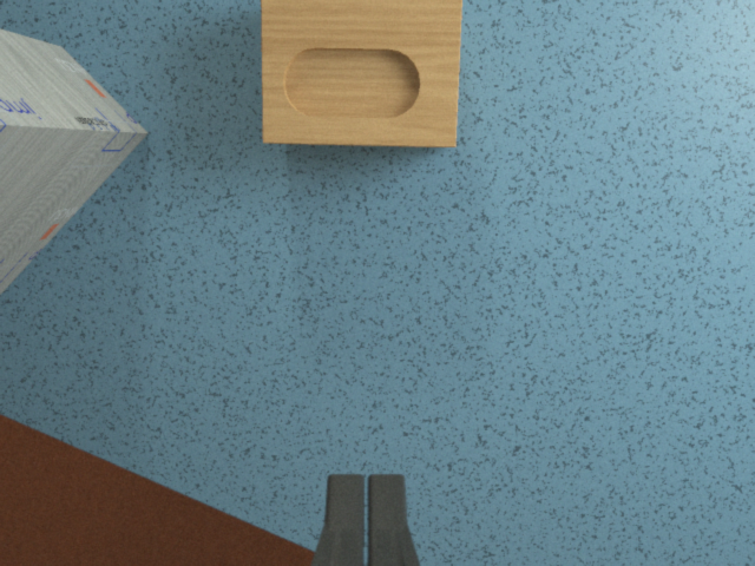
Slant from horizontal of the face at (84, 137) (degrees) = 90
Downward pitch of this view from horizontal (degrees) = 78
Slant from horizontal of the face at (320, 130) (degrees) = 0
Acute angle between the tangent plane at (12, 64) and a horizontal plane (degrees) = 90
